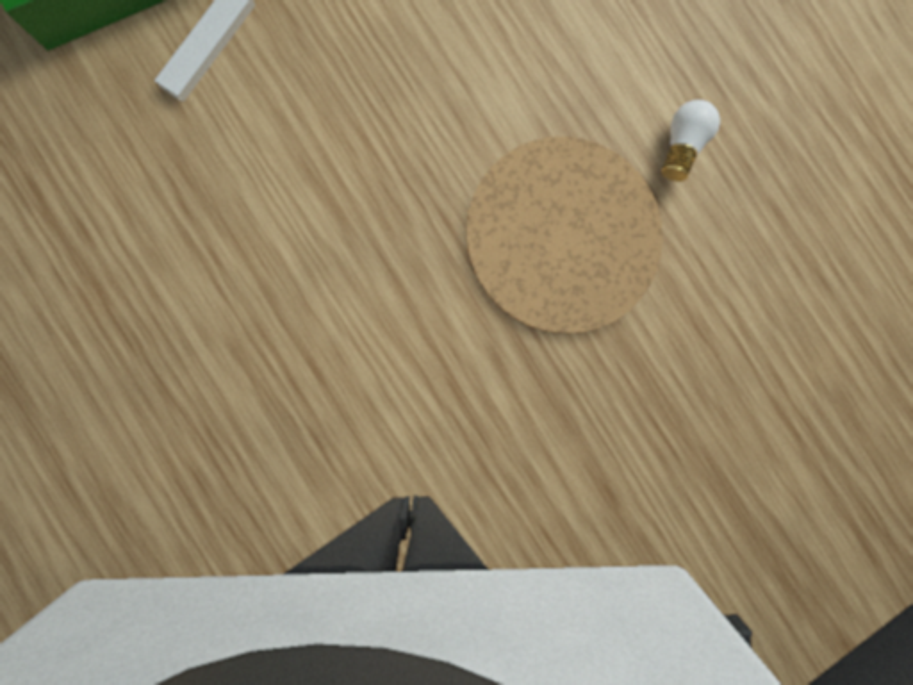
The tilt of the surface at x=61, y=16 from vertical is 0°.
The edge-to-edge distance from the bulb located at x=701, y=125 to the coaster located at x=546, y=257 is 0.3 inches.
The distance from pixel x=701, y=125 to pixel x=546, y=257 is 3.9 inches.
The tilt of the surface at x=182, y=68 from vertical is 89°.
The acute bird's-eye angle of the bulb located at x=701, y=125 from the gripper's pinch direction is 65°.
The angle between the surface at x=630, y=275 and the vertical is 90°.
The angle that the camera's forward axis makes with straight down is 6°.
